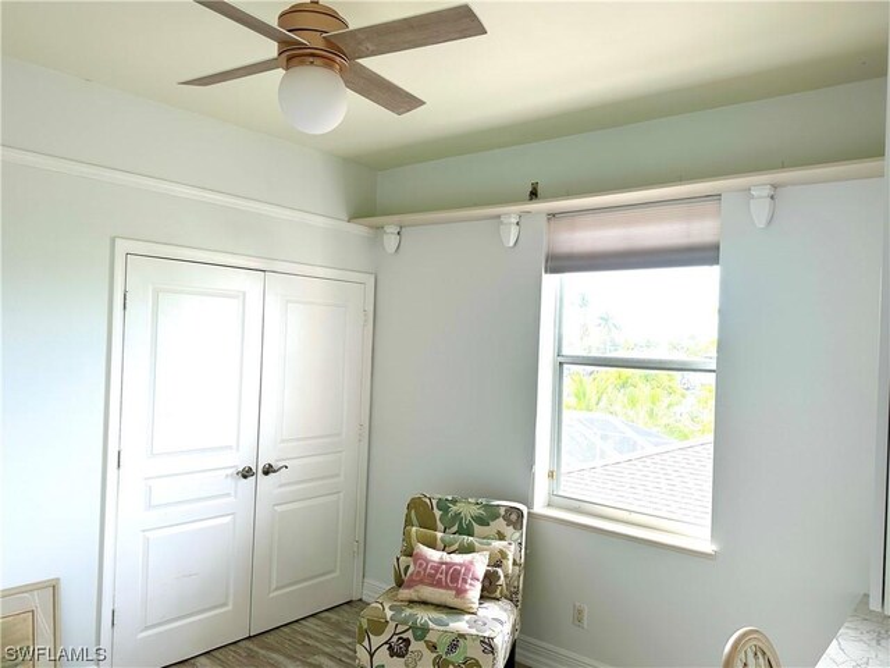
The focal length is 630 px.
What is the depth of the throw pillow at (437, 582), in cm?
274.0
